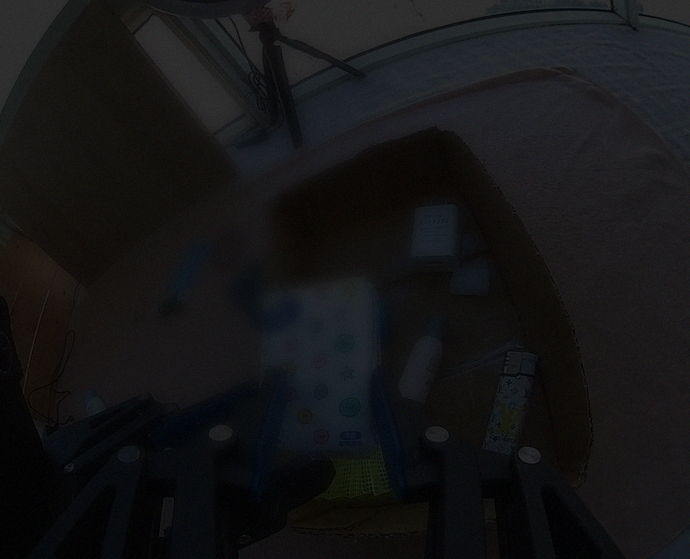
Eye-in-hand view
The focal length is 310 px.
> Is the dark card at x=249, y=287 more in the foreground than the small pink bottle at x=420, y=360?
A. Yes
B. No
B. No
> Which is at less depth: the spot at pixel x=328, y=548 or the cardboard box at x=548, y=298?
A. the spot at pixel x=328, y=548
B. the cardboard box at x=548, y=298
B. the cardboard box at x=548, y=298
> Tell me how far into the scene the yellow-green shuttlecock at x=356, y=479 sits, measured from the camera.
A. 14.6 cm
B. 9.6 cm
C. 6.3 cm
A. 14.6 cm
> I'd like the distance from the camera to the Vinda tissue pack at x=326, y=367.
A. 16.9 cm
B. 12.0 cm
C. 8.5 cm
B. 12.0 cm
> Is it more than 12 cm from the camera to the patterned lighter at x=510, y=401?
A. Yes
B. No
A. Yes
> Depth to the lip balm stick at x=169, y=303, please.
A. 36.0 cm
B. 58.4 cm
A. 36.0 cm
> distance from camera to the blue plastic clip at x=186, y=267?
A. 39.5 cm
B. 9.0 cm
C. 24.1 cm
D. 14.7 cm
A. 39.5 cm
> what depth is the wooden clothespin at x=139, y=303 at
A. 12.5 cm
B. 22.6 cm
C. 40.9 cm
C. 40.9 cm
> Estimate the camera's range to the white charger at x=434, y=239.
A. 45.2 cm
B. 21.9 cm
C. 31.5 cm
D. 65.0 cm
B. 21.9 cm
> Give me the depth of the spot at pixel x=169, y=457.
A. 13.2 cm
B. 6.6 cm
B. 6.6 cm
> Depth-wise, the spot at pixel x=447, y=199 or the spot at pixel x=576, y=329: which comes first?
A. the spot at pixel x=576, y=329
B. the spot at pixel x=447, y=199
A. the spot at pixel x=576, y=329
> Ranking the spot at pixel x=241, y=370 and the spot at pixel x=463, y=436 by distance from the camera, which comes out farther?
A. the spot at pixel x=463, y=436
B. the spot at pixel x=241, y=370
B. the spot at pixel x=241, y=370
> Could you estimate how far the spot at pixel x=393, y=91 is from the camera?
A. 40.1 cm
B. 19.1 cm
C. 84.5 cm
A. 40.1 cm
